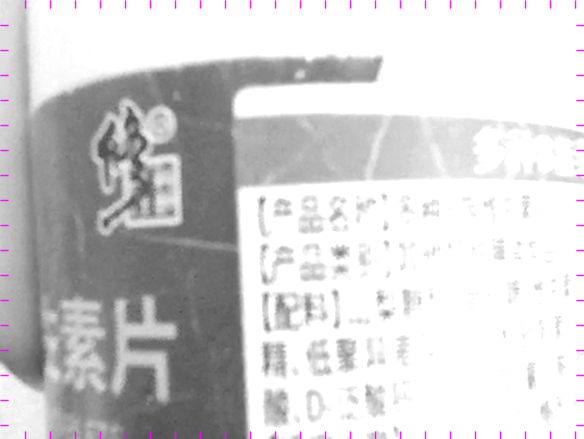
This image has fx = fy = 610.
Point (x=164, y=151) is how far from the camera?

4 cm.

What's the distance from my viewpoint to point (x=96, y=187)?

5 cm.

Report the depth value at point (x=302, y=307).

4 cm.

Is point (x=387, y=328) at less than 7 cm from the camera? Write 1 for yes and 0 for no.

1

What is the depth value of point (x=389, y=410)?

4 cm.

